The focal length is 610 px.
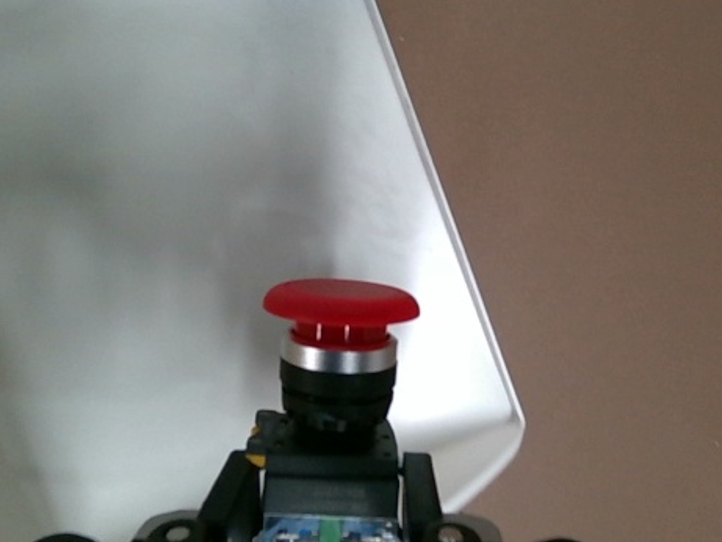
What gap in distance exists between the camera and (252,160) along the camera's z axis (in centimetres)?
23.1

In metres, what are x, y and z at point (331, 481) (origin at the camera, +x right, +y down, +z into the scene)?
(-0.007, 0.050, 0.143)

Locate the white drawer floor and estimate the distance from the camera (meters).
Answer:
[105,171], 0.229 meters

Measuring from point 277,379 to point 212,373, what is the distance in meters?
0.026

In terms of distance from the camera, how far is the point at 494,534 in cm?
12.1

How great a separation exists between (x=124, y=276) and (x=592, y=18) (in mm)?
316

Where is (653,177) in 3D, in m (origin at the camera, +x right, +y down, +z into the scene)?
(0.187, -0.060, 0.382)

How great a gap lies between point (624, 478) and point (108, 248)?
35.2cm

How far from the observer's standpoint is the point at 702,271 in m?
0.388

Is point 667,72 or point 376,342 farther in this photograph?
point 667,72

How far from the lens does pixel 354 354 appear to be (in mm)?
142

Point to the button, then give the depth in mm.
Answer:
(334, 361), 142 mm

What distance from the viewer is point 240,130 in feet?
0.754

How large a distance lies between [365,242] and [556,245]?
7.64 inches

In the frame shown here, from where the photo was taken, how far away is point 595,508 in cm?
40.2

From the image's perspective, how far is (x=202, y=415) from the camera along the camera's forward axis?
0.240m

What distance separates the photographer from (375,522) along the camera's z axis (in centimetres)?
14.4

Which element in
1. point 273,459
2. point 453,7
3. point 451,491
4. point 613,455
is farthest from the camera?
point 613,455

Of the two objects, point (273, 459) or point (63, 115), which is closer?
point (273, 459)
